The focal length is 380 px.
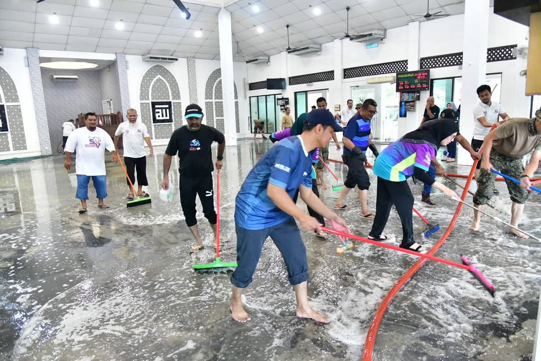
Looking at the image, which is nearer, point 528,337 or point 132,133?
point 528,337

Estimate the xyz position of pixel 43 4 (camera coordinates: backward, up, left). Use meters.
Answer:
(-12.75, 5.84, 7.52)

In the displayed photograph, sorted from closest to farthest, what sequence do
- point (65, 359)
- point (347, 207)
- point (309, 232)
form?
1. point (65, 359)
2. point (309, 232)
3. point (347, 207)

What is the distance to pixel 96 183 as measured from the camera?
6.20 m

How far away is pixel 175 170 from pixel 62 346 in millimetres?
8094

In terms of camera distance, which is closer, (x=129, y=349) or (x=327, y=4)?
(x=129, y=349)

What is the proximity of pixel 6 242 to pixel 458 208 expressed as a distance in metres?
5.44

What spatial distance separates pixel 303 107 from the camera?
18.1 m

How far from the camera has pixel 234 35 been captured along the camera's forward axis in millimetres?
17969

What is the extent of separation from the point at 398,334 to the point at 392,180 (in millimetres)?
1544

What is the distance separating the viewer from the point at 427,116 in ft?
32.2

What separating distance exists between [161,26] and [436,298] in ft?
51.6

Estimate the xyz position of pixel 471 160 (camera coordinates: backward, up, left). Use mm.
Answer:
(-9031, 465, -4717)

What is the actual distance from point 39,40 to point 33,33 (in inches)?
21.2

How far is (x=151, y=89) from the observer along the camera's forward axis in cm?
1820

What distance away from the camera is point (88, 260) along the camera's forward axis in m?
4.02

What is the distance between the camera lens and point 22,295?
3275 millimetres

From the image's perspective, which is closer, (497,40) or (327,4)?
(497,40)

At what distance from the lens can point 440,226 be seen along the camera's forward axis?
467 centimetres

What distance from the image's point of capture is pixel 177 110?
62.5ft

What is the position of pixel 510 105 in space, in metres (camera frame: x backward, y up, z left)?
(-10.69, 2.08, -6.67)

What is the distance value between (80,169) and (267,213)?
466cm

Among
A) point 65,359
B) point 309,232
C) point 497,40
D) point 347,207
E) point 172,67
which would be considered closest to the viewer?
point 65,359
